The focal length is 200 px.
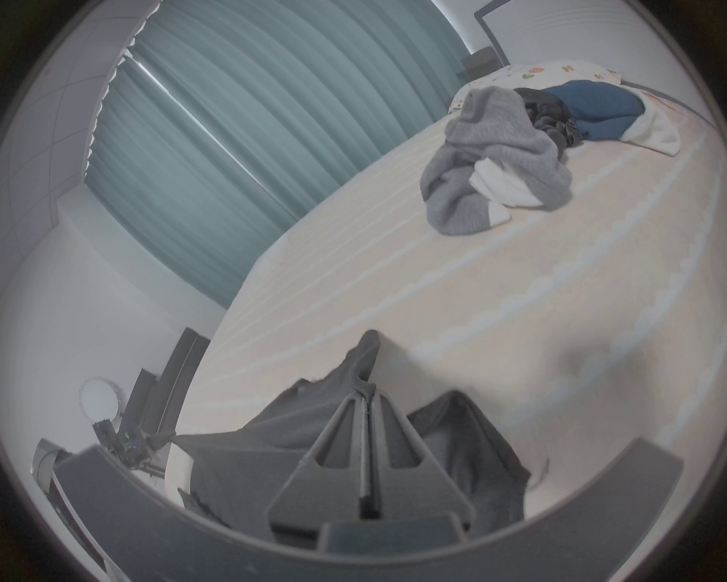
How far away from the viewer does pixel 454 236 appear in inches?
9.08

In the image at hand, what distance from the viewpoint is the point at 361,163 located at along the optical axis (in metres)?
1.186

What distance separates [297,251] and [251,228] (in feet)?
3.806

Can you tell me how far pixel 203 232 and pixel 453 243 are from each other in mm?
2135

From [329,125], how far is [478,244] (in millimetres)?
1344

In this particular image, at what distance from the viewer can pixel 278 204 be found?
136.9 cm

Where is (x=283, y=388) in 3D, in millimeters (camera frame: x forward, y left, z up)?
(257, 116, -142)

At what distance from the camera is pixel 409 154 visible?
24.31 inches

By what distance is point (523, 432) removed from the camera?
86mm

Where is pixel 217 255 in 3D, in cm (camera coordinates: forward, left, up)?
(170.3, 148.9, 35.9)

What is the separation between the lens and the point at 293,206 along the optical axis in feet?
4.516

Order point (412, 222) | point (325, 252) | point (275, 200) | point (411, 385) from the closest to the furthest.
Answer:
point (411, 385)
point (412, 222)
point (325, 252)
point (275, 200)

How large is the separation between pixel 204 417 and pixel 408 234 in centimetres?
68.0

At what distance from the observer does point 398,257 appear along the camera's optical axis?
0.278m

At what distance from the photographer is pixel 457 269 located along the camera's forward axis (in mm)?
199

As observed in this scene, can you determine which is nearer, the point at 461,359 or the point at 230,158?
the point at 461,359

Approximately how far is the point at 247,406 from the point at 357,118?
4.874 feet

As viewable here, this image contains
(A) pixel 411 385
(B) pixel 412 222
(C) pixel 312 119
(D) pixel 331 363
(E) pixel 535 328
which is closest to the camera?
(E) pixel 535 328

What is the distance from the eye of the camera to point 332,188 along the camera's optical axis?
1296 millimetres

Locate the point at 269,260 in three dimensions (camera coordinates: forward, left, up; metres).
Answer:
(1.001, 0.508, 0.169)

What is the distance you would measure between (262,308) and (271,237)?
124.1 cm
